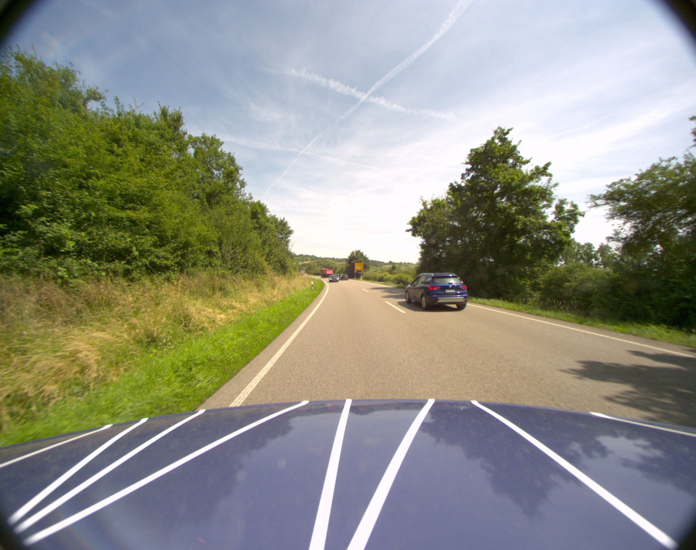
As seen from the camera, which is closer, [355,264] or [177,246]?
[177,246]

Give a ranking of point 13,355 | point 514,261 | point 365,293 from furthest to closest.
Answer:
point 365,293, point 514,261, point 13,355

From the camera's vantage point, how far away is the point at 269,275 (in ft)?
70.7

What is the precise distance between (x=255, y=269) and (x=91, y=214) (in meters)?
11.7

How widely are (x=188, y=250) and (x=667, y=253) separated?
17.6 meters

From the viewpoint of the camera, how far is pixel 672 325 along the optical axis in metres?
7.14

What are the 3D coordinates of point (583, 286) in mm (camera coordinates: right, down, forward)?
(28746, 1016, 30041)

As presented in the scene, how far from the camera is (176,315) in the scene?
20.6 ft

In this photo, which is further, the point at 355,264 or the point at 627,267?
the point at 355,264

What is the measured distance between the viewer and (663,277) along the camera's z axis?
7692 mm

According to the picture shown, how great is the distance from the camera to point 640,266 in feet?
26.5

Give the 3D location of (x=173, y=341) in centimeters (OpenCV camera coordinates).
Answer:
(-410, 148, 570)

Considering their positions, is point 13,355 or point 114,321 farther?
point 114,321

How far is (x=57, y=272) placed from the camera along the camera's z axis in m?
5.79

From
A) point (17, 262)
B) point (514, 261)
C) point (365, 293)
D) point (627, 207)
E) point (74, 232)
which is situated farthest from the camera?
point (365, 293)

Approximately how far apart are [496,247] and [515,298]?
3.21 metres

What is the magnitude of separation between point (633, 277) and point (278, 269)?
26.2m

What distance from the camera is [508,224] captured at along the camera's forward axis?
14040 millimetres

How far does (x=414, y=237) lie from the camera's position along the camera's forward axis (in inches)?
997

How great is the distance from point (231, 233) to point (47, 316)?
36.9 ft

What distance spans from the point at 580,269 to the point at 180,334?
43822 millimetres

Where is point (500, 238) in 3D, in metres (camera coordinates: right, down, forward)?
(9.01, -2.33, 14.58)

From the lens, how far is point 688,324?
6.47 meters
